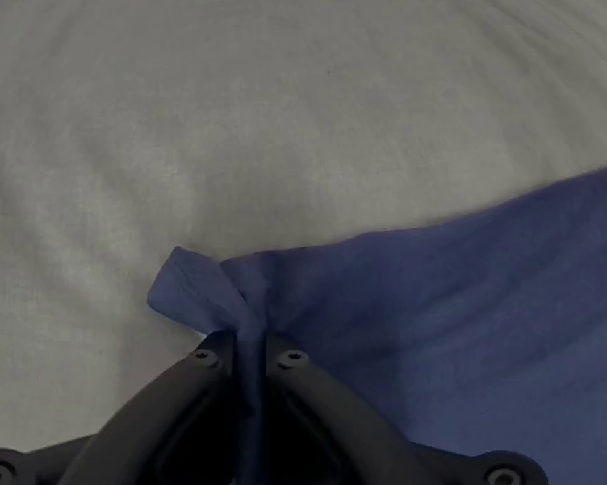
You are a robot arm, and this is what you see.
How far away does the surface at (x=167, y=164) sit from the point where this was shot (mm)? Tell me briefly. I'd estimate 133 millimetres.
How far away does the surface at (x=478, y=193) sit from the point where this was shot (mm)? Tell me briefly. I'd estimate 122 millimetres.
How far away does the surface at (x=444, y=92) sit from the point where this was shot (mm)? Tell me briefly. I'd estimate 149 millimetres.
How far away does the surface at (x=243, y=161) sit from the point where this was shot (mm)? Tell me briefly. I'd estimate 133 millimetres.
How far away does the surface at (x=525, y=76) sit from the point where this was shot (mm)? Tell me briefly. I'd estimate 156 millimetres.
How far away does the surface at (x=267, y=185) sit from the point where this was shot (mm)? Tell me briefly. I'd estimate 127 millimetres.
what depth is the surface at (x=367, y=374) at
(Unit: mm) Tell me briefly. Close to 101 millimetres.
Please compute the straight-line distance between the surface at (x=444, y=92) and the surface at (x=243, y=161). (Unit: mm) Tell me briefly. I get 101 millimetres.
